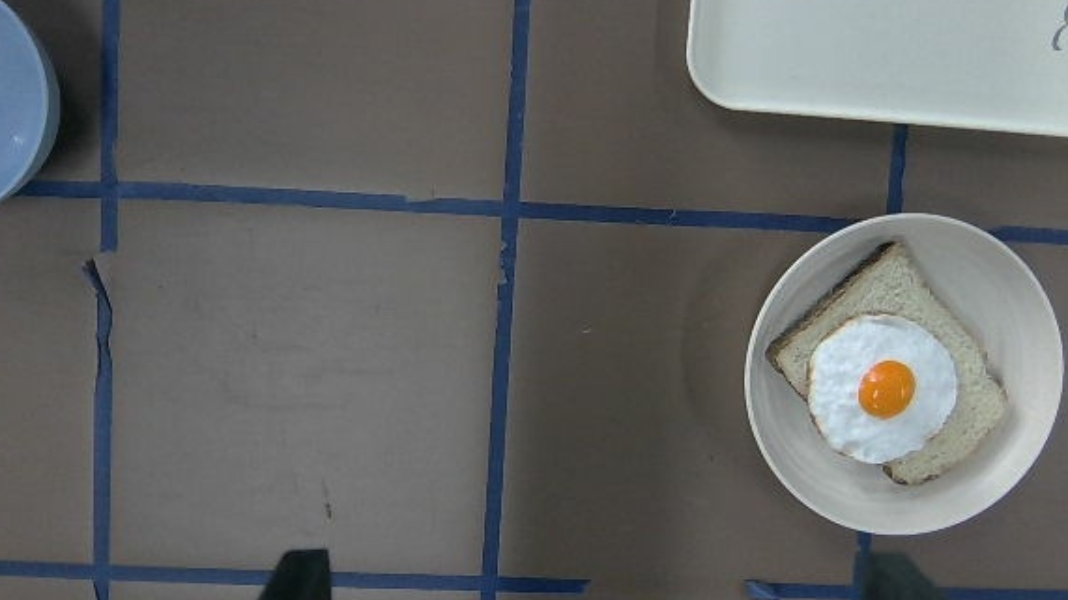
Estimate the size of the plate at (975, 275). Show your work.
Actual span ~ 19.7 cm
Edges: (904, 215), (904, 533)
Span in pixels = 533 - 215 = 318 px
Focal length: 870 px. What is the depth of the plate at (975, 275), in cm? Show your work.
Depth = focal length * actual span / span in pixels = 870 * 19.7 / 318 = 53.9 cm
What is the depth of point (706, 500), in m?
0.553
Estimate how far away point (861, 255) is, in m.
0.536
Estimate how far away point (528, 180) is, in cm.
53.2
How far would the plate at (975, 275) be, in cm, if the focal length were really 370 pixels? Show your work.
Depth = focal length * actual span / span in pixels = 370 * 19.7 / 318 = 22.9 cm
